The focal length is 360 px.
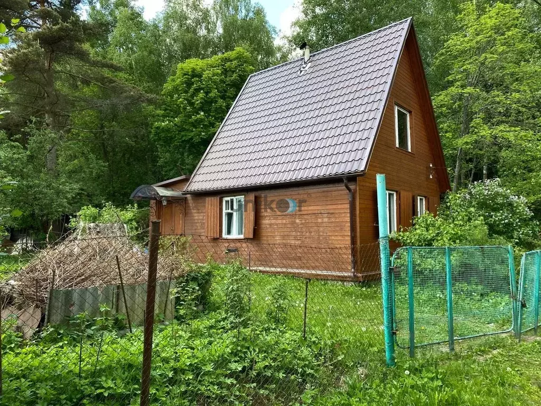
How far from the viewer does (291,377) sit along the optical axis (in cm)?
362

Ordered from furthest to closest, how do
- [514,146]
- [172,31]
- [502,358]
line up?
[172,31]
[514,146]
[502,358]

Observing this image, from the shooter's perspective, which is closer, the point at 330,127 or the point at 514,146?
the point at 330,127

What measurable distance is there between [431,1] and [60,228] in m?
29.3

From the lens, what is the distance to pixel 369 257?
9.62 m

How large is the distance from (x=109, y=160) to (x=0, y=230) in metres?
26.1

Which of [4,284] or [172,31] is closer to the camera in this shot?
[4,284]

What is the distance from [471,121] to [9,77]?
58.9ft

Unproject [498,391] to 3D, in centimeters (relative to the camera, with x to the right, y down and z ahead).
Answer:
(220, 182, 349)

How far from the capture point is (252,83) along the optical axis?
15.4 meters

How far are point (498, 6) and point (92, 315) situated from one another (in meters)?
17.8

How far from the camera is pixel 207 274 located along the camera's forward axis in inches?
221

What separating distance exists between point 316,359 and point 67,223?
22.5 metres

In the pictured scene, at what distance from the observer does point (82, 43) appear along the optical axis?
18.0 m

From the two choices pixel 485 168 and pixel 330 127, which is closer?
pixel 330 127

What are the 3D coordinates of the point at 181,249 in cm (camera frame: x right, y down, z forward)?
(-149, 78, 609)

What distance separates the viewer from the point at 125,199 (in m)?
25.7

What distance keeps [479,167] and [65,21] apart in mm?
23817

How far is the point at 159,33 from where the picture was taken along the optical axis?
31.0 m

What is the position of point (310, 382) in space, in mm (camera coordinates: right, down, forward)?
(410, 1820, 3680)

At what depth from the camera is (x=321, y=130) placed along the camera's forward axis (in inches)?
425

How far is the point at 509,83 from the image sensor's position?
15.2 m

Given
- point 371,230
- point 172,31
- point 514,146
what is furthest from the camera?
point 172,31
